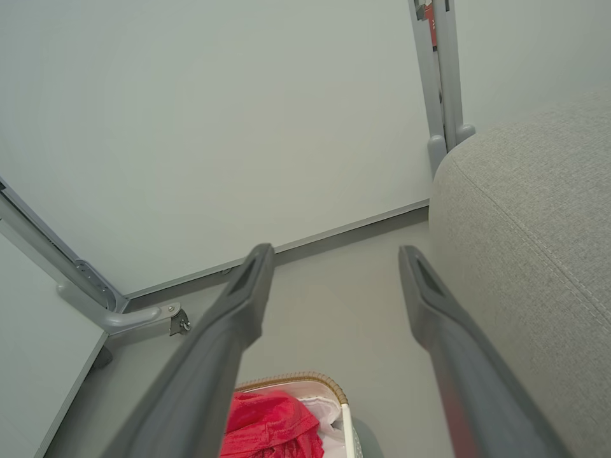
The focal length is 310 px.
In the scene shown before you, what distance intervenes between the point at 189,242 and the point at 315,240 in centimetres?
33.1

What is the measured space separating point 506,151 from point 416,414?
0.413m

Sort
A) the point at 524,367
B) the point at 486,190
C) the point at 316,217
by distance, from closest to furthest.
1. the point at 524,367
2. the point at 486,190
3. the point at 316,217

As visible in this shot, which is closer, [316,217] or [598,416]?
[598,416]

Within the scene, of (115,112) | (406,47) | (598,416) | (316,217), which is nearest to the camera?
(598,416)

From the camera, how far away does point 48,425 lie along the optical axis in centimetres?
63.4

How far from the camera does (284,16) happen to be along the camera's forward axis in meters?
0.562

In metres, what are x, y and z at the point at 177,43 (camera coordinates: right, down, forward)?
(-0.238, -0.345, 0.584)

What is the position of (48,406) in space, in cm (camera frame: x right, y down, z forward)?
(-52.9, 36.7, 64.8)

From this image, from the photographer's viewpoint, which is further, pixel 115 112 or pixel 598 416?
pixel 115 112

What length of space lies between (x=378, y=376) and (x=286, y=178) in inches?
18.22

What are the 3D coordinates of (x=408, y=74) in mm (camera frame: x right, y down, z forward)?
(208, -314, 615)

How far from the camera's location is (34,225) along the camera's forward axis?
2.587 feet

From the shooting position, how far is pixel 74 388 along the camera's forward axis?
711 mm

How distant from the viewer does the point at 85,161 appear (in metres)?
0.710

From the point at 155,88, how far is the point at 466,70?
62.7 centimetres

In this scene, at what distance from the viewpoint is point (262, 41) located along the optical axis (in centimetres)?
58.4

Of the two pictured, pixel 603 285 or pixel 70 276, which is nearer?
pixel 603 285

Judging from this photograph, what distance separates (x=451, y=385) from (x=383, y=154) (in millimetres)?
690

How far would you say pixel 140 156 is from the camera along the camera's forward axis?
0.707 m

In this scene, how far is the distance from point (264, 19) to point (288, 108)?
0.162 m

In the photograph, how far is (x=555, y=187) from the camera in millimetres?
275

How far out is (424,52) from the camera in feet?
1.955
